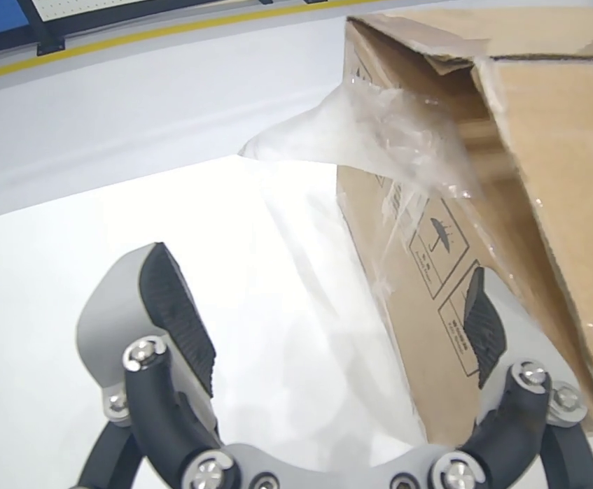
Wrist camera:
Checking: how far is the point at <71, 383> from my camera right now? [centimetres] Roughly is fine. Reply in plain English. That's 25 centimetres.
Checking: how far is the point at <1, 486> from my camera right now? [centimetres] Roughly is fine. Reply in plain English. That's 22 centimetres.
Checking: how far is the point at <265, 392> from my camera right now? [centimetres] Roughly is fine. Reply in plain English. That's 24 centimetres.
